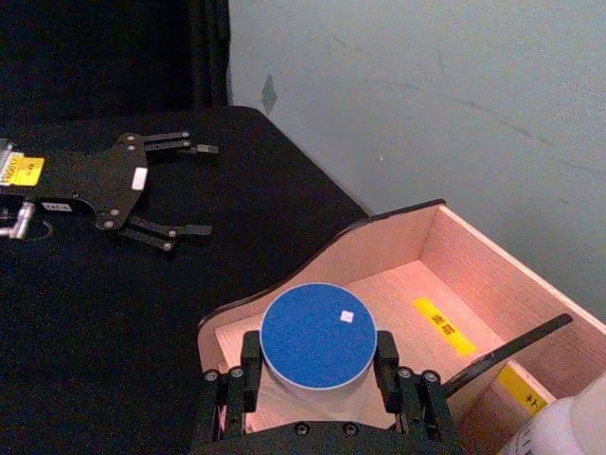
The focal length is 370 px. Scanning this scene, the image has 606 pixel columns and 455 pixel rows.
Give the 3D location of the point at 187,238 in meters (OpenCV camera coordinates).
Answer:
(-0.081, 0.008, 0.267)

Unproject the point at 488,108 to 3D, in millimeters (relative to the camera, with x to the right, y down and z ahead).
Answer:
(160, -101, 315)

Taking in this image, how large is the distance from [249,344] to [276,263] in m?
0.26

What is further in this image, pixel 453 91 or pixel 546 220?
pixel 453 91

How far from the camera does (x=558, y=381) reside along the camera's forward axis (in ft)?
0.72

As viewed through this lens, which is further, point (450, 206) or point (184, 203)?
point (184, 203)

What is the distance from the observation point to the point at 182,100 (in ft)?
2.81

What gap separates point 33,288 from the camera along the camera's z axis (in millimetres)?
356

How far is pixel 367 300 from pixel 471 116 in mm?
196

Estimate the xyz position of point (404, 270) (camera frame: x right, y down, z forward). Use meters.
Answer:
(0.082, 0.034, 0.294)

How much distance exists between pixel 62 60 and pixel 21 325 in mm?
590

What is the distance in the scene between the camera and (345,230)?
0.24 meters

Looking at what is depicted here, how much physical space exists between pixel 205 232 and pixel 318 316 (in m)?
0.14

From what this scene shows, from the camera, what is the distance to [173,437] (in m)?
0.26

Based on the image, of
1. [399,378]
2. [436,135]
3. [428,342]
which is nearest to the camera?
[399,378]

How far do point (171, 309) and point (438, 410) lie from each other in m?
0.28

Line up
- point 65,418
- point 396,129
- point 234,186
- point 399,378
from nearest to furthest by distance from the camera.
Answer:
1. point 399,378
2. point 65,418
3. point 396,129
4. point 234,186

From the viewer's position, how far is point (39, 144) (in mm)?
589

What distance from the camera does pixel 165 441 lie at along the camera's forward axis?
0.26 m

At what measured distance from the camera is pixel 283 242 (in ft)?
1.44

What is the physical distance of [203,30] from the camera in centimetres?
78.1

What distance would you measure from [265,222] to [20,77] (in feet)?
1.94

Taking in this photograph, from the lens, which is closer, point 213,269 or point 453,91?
point 453,91
